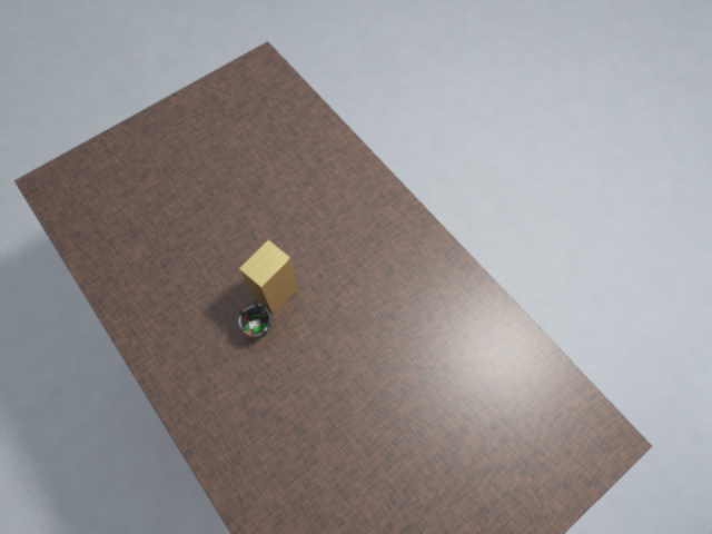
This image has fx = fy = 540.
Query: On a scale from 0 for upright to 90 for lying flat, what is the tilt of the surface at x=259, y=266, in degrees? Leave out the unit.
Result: 90
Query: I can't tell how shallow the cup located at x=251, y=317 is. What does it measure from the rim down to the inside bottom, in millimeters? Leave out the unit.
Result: 50
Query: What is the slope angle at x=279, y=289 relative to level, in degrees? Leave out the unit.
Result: 90
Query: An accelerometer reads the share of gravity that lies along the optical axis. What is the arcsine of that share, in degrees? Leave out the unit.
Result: 66
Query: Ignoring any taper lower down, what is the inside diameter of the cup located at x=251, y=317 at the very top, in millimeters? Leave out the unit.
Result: 63
